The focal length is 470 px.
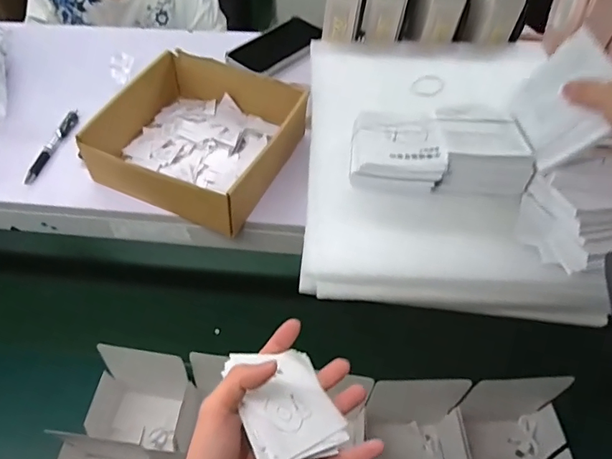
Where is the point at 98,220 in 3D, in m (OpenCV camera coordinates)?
(-0.264, -0.011, 0.573)

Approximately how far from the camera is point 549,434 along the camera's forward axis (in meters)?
0.823

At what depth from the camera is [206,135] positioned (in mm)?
621

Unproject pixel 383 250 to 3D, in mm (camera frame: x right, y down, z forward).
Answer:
(73, 21, 479)

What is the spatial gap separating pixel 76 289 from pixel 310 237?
74.0cm

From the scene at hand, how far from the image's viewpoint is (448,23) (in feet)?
2.186

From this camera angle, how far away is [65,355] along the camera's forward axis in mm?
983

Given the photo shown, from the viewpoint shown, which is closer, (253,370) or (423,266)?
(253,370)

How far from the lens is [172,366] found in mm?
885

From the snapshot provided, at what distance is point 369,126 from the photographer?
0.518 meters

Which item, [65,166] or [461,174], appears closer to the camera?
[461,174]

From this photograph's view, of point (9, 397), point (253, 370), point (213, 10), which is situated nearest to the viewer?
point (253, 370)

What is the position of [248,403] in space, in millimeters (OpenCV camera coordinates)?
(-46, 136, 358)

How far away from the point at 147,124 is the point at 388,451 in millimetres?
655

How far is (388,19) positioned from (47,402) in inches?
38.39

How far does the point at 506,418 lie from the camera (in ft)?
2.773

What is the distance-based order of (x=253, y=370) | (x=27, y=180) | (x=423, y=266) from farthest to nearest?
(x=27, y=180) > (x=423, y=266) > (x=253, y=370)

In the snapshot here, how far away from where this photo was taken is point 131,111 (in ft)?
1.969

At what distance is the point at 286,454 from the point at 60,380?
83.9cm

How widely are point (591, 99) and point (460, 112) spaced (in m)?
0.112

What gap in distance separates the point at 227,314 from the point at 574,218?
2.617ft

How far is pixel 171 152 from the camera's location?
1.960ft

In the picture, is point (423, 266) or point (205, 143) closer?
point (423, 266)
